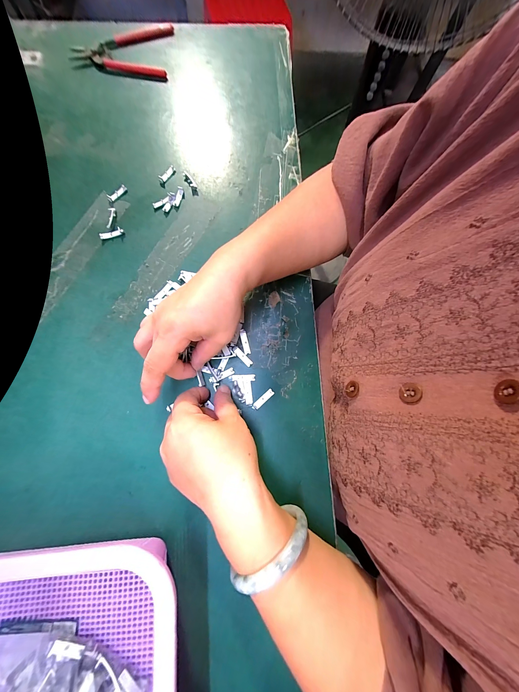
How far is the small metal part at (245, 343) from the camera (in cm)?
26.9
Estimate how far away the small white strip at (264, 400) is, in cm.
25.5
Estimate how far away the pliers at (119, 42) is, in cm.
36.5
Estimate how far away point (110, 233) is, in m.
0.294
